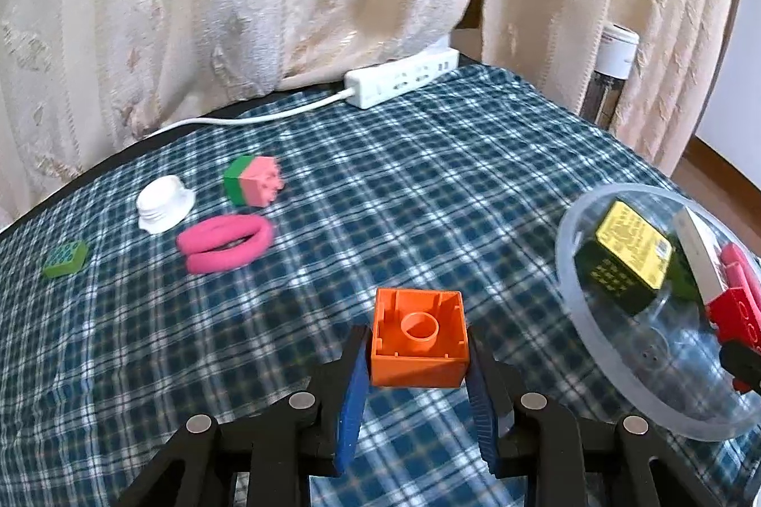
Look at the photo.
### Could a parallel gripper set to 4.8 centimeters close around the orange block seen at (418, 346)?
Yep

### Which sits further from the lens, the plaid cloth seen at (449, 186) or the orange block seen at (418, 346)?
The plaid cloth

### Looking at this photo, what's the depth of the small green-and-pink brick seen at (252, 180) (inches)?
~10 inches

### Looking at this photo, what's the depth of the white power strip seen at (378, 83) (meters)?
~0.39 meters

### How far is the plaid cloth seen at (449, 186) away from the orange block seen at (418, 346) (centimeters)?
~21 centimeters

